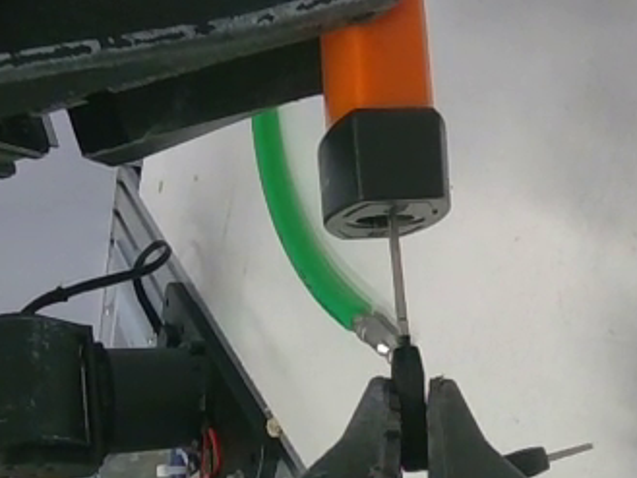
Which has more distance from the camera: the point at 475,457 or the point at 570,409?
Options: the point at 570,409 | the point at 475,457
the point at 570,409
Which is more close to camera, the point at 409,72 or the point at 130,219?
Options: the point at 409,72 | the point at 130,219
the point at 409,72
Please tell me the depth of the point at 552,107 as seen from the camera.
Options: 10.4 cm | 22.3 cm
22.3 cm
which one is more distant the point at 293,200 or the point at 53,18
Options: the point at 293,200 | the point at 53,18
the point at 293,200
